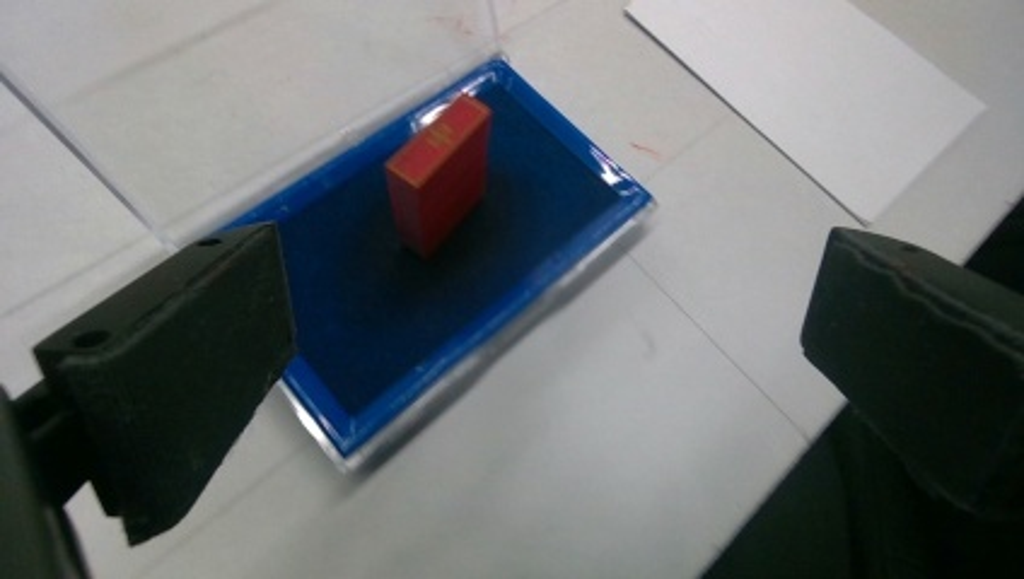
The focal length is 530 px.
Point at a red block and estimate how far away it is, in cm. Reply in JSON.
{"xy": [435, 167], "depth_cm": 13.6}
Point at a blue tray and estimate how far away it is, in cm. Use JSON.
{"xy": [399, 312], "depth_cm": 16.2}
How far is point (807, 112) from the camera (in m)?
0.230
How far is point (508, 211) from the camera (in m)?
0.180
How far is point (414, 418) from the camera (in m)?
0.165
